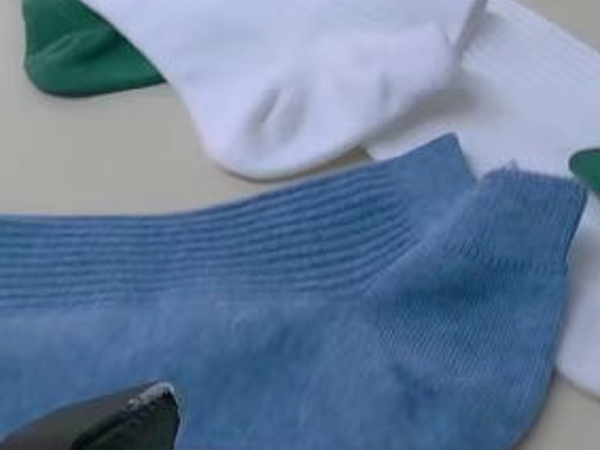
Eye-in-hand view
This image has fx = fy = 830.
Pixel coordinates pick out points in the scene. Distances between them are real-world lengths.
How far is it from point [28, 219] over to point [73, 321]?
About 1.8 inches
Tell me: point [102, 327] or point [28, 219], which is nearer the camera?
Point [102, 327]
Depth to point [386, 77], please.
About 9.9 inches
For point [408, 359] and point [73, 321], whose distance to the camera is larger?
Point [73, 321]
distance from camera to point [172, 230]?
About 9.2 inches
So how far is point [386, 77] from point [172, 230]?
About 3.1 inches
